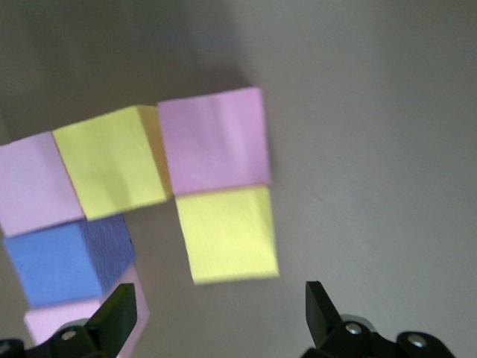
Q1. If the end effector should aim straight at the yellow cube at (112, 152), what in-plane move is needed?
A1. Left: 69 mm, up: 75 mm

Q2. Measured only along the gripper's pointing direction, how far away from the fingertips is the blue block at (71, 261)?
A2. 36 mm

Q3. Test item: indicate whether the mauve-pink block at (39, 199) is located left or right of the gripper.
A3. Left

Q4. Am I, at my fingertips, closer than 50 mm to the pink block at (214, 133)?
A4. No

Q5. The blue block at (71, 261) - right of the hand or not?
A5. No

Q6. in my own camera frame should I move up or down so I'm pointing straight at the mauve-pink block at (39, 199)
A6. Up

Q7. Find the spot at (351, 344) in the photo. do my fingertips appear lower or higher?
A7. Higher

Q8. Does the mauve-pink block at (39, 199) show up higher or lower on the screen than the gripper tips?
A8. Higher

